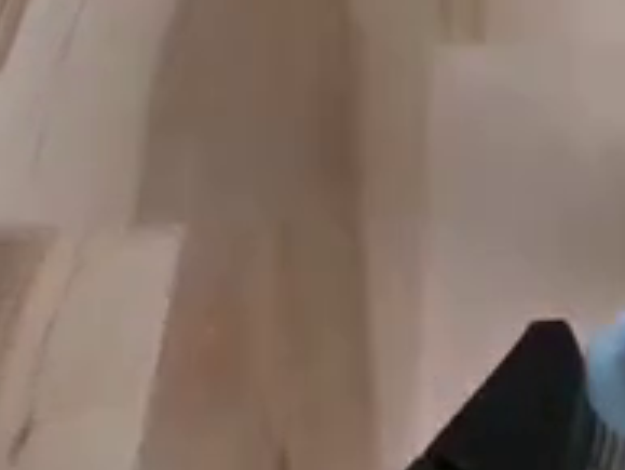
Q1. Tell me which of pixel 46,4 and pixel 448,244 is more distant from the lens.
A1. pixel 46,4

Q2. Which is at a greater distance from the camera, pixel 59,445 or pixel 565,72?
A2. pixel 565,72

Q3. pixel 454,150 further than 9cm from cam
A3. yes

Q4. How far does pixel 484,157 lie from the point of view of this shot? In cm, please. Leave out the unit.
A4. 20.3

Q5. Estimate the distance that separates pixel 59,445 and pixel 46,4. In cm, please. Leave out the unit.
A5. 10.7

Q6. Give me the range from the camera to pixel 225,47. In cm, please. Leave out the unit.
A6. 23.0

